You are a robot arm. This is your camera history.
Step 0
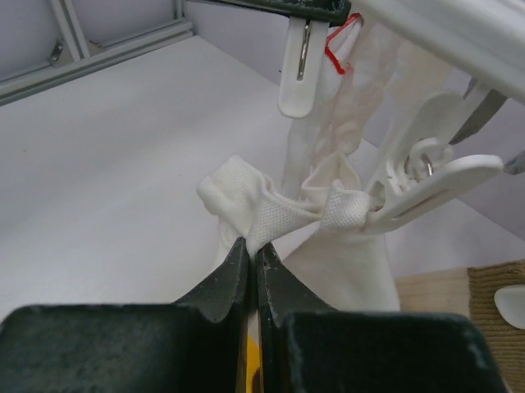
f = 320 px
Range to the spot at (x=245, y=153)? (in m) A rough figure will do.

0.64

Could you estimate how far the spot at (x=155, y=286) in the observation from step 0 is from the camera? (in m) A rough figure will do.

0.46

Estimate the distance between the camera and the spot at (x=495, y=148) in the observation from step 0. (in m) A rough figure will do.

0.56

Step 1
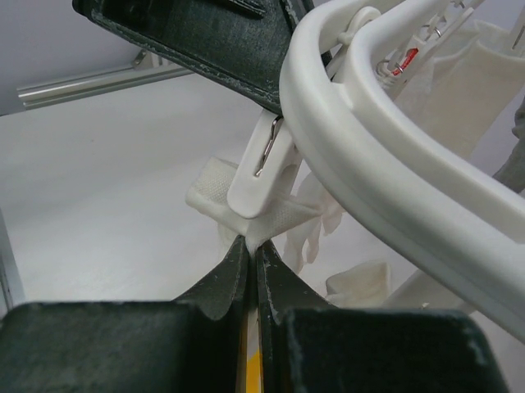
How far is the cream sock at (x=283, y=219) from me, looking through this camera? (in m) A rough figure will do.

0.13

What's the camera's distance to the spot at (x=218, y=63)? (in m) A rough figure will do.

0.10

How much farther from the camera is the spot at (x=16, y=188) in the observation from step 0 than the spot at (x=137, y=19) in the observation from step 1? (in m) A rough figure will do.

0.41

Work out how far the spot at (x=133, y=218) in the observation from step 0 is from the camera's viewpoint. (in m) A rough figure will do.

0.52

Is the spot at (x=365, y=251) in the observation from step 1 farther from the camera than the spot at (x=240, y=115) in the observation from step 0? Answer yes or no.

no

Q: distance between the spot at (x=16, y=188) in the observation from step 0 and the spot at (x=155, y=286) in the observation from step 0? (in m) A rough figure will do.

0.30

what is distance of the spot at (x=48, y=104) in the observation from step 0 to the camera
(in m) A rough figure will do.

0.65

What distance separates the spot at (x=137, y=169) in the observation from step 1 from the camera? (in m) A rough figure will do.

0.60

